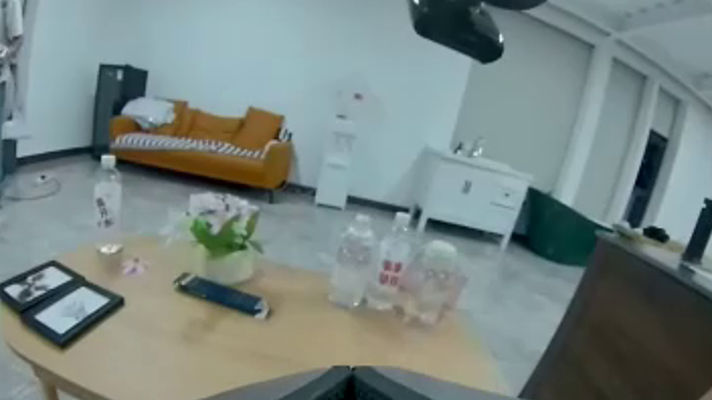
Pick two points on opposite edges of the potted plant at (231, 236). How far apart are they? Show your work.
Real size ≈ 11.3 cm
Endpoints: (197, 240), (253, 235)
Size in the image = √((253 - 197)² + (240 - 235)²) = 56 px
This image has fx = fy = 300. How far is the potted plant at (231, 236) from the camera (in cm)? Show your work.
Depth = focal length × real size / size in the image = 300 × 11.3 / 56 = 60.5 cm
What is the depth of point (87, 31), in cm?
235.9
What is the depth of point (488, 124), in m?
3.07
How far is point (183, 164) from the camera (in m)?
2.52
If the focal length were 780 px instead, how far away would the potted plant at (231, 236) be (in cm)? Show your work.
Depth = focal length × real size / size in the image = 780 × 11.3 / 56 = 157.4 cm
